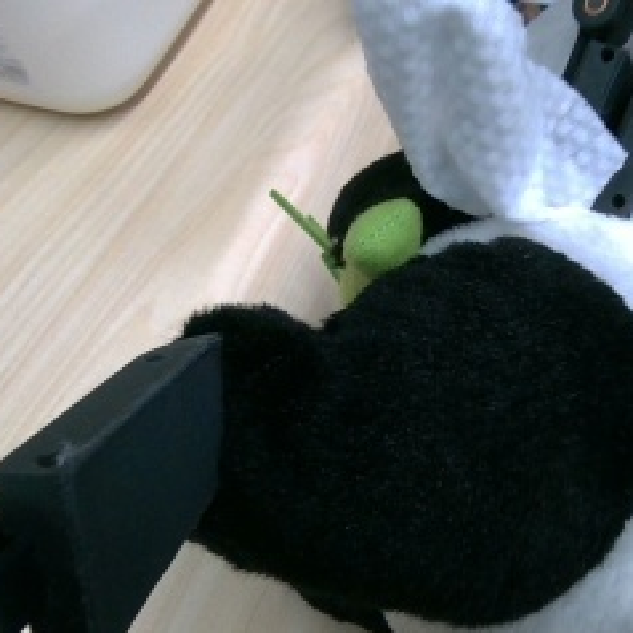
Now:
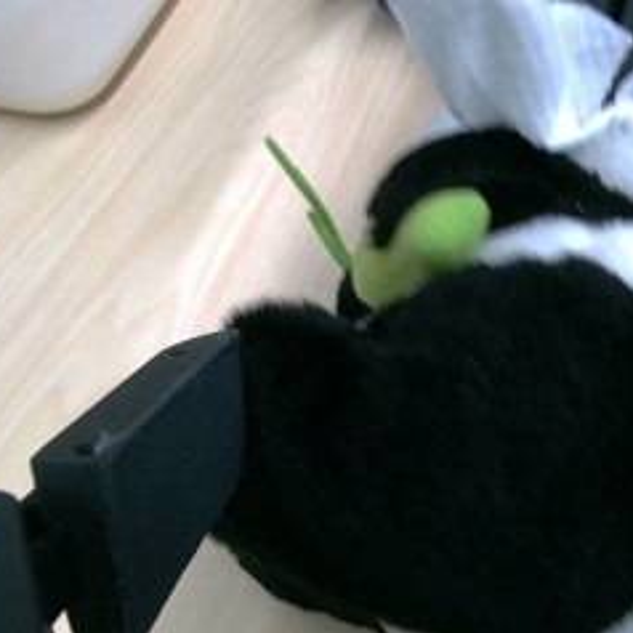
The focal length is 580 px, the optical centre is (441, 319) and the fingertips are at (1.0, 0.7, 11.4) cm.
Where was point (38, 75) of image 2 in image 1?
[76, 76]
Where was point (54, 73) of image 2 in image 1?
[91, 74]
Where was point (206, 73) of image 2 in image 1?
[238, 78]
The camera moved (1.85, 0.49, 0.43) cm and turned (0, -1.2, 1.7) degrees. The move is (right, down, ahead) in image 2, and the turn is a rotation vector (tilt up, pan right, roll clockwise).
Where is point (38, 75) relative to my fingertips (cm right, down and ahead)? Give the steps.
Match in image 1: (76, 76)
Lens distortion: small
Corrected for the turn = (76, 76) rotated by (0, 1.2, -1.7) degrees = (86, 90)
Disparity in x = 86 - 38 = 48 px
Pixels from centre = 86 - 441 = -355 px
Depth = (focal length * move right - pixels from centre * move ahead) / disparity = (580 * 1.85 - (-355) * 0.43) / 48 = (1073 - (-152.65)) / 48 = 1225.65 / 48 = 25.5 cm
Right of the camera: about -18.0 cm
Down from the camera: about -10.8 cm
From the fingertips = (right, down, depth) - fingertips = (-18.0, -10.8, 25.5) - (1.0, 0.7, 11.4) = (-19.0, -11.5, 14.1) cm
Between the fingers? no
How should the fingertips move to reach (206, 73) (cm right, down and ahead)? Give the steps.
Match in image 1: (238, 78)
Lens distortion: small
Corrected for the turn = (238, 78) rotated by (0, 1.2, -1.7) degrees = (245, 86)
Disparity in x = 245 - 206 = 39 px
Pixels from centre = 245 - 441 = -196 px
Depth = (focal length * move right - pixels from centre * move ahead) / disparity = (580 * 1.85 - (-196) * 0.43) / 39 = (1073 - (-84.28)) / 39 = 1157.28 / 39 = 29.7 cm
Right of the camera: about -12.2 cm
Down from the camera: about -12.8 cm
From the fingertips = (right, down, depth) - fingertips = (-12.2, -12.8, 29.7) - (1.0, 0.7, 11.4) = (-13.2, -13.5, 18.3) cm
Between the fingers? no
